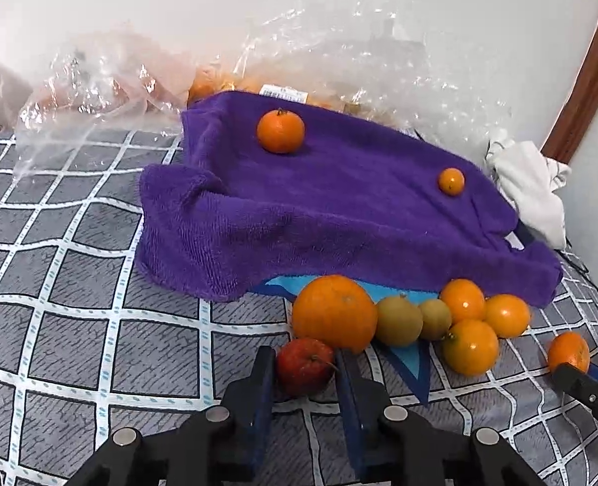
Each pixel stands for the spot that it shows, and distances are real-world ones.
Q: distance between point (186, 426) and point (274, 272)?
About 10.0 cm apart.
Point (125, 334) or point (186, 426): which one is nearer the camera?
Should be point (186, 426).
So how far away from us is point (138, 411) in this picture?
Somewhere near 9.1 cm.
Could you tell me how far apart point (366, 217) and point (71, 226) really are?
Roughly 20.2 cm in a straight line.
